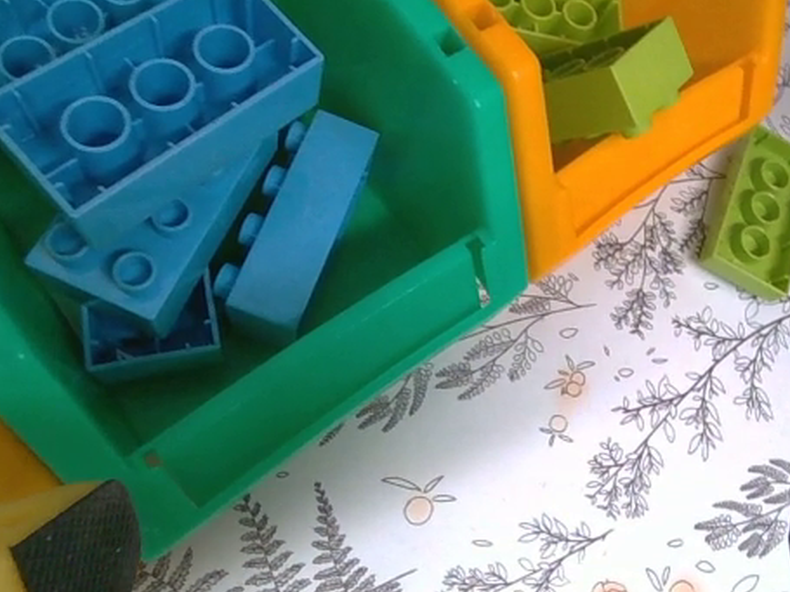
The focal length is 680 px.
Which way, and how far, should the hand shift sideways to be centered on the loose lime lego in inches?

4.6 inches to the right

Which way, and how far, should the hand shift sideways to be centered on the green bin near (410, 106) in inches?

0.5 inches to the left

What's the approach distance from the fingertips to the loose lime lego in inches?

6.7 inches

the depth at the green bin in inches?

6.9 inches

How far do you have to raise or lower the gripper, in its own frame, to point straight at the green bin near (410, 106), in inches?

1.2 inches up

